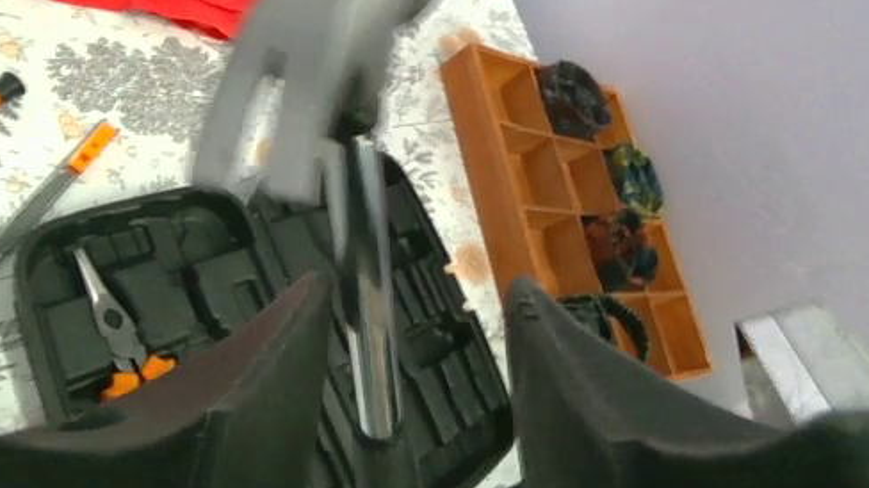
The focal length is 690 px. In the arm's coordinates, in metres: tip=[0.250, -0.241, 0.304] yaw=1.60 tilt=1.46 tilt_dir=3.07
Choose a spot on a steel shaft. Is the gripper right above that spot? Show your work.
Steel shaft: pixel (371, 303)
Where the gripper would land: (34, 473)
Error right in the image ≈ -0.020 m (measured in the arm's xy plane; from this camera angle, the point appears right of the landing spot)
Error up in the image ≈ -0.012 m (measured in the arm's xy plane; from this camera angle, the point appears above the landing spot)
Image right, in the arm's axes = (cos(yaw), sin(yaw)) = (cos(1.60), sin(1.60)) = (-0.029, 1.000)
Image up, in the arm's axes = (-sin(yaw), cos(yaw)) = (-1.000, -0.029)
Move = error right · image right + error up · image up = -0.020 · (-0.029, 1.000) + (-0.012) · (-1.000, -0.029) = (0.013, -0.020) m
Target = tip + move = (0.250, -0.241) + (0.013, -0.020) = (0.263, -0.261) m
Length of the move = √(0.013² + (-0.020)²) = 0.024 m
Lined up (within 0.02 m)? 0.024 ≥ 0.02, so no
